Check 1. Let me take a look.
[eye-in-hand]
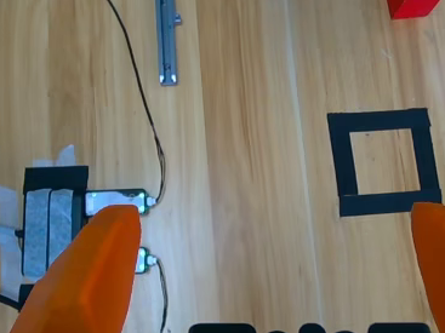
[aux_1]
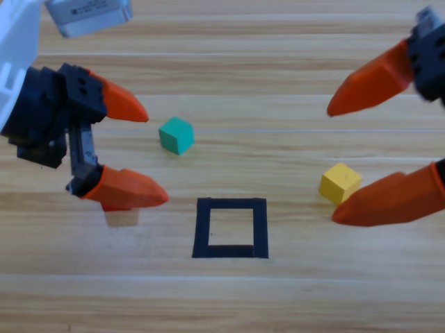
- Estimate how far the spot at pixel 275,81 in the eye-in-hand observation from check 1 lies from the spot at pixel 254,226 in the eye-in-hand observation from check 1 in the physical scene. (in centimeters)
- Roughly 14 centimetres.
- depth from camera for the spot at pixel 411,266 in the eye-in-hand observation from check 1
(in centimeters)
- Roughly 43 centimetres.
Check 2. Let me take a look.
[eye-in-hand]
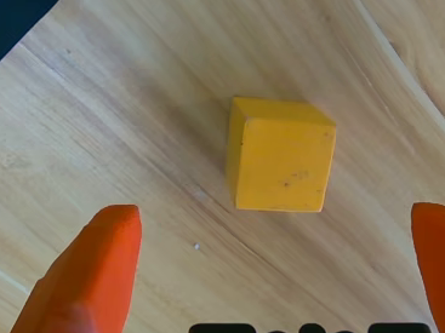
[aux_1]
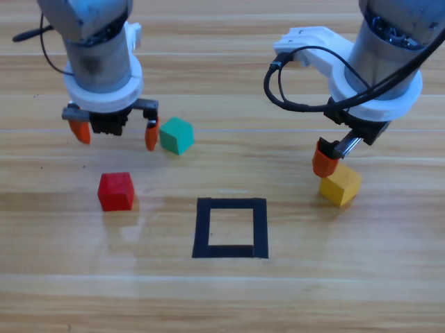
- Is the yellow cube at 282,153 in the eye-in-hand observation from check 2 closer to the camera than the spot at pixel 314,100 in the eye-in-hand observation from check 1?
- Yes.
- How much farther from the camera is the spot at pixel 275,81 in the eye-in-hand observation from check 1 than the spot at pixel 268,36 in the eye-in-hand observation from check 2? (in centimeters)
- 25 centimetres.
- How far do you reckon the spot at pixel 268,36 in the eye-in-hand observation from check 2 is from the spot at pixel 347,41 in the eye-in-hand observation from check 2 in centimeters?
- Roughly 4 centimetres.
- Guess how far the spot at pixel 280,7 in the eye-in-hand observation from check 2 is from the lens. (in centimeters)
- Roughly 21 centimetres.
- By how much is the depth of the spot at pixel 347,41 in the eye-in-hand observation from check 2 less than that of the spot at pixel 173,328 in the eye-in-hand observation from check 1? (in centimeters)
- 19 centimetres.
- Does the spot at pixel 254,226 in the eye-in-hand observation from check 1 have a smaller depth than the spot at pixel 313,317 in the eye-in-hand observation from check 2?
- No.
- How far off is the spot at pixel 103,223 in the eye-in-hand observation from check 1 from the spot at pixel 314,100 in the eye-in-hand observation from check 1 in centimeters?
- Roughly 37 centimetres.
